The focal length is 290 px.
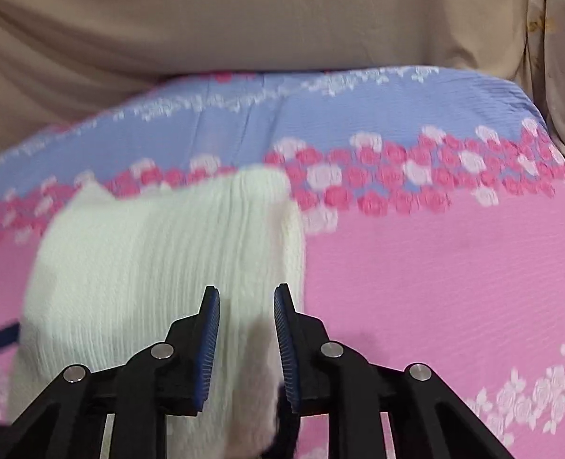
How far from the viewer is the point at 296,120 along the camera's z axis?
0.337m

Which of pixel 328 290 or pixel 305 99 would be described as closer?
pixel 328 290

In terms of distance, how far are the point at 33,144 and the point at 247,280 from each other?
573mm

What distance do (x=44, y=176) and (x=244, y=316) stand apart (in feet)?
1.411

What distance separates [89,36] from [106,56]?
5.5 centimetres

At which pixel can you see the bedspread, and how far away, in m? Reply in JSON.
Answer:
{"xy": [459, 284], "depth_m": 0.196}

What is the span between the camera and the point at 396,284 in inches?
8.01

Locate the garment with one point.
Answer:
[152,260]

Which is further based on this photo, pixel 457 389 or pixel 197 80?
pixel 197 80

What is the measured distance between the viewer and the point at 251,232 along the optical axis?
0.172 m

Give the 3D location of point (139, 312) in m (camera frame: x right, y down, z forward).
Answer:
(-0.082, 0.049, 0.149)

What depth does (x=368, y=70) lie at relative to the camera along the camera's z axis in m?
0.377

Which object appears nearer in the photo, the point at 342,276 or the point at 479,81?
the point at 342,276

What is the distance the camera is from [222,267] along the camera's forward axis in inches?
6.32

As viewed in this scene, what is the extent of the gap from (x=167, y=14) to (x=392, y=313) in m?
0.471

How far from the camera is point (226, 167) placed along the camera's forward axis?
304mm

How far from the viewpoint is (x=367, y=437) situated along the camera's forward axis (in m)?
0.050

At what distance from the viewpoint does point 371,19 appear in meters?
0.342

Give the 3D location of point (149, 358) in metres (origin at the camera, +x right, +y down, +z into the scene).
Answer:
(-0.037, 0.037, 0.071)
